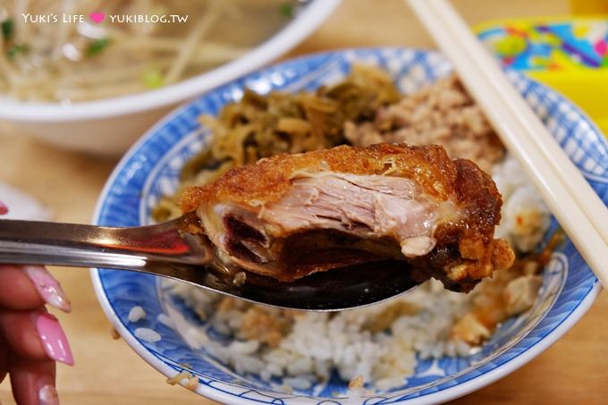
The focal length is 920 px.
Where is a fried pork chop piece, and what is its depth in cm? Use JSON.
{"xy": [356, 214], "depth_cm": 20.1}
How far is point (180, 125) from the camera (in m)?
0.293
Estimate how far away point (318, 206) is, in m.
0.202
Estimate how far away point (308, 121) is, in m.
0.280
